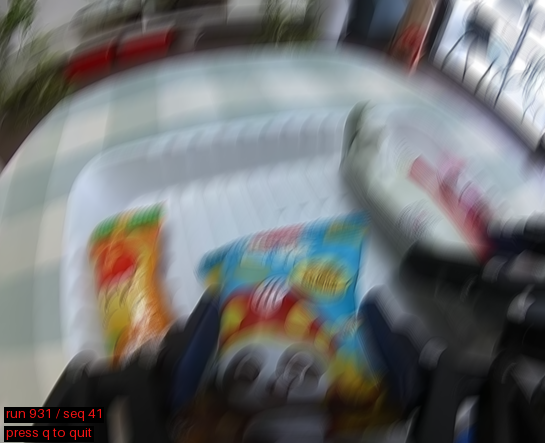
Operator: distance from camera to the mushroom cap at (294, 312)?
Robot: About 98 mm.
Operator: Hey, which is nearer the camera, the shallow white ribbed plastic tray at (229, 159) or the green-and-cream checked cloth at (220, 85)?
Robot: The shallow white ribbed plastic tray.
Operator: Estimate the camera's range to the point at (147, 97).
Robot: About 233 mm.
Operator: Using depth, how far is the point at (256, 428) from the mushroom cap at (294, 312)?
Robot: About 49 mm.
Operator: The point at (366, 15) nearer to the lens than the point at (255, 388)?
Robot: No.
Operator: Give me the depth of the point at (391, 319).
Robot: About 84 mm.
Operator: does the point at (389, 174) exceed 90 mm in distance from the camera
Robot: Yes.
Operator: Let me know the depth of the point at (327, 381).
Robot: About 79 mm.
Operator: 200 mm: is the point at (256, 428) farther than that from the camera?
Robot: No.
